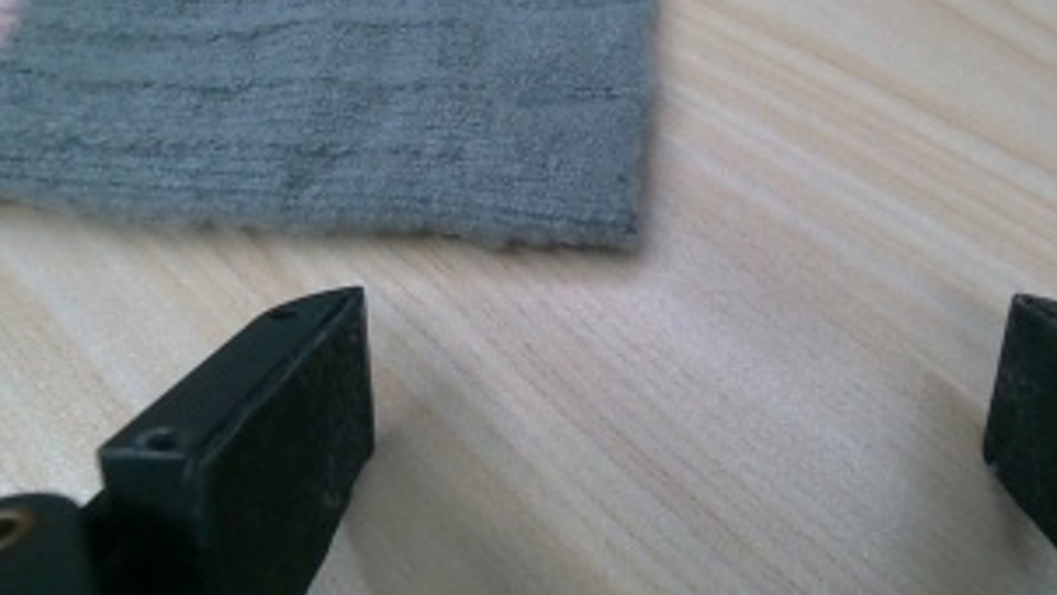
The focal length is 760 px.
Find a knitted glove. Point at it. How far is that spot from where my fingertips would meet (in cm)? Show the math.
Where the fingertips would meet: pixel (664, 316), depth ≈ 11.2 cm
Knitted glove: pixel (323, 47), depth ≈ 12.5 cm
Forward = object depth - fingertip depth = 12.5 - 11.2 = 1.3 cm
Right of the fingertips ≈ -5.5 cm
Down from the fingertips ≈ -4.4 cm
Straight-line distance = √(forward² + right² + down²) = √(1.3² + (-5.5)² + (-4.4)²) = 7.2 cm
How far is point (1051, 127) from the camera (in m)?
0.13
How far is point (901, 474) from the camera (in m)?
0.10
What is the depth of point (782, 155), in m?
0.12
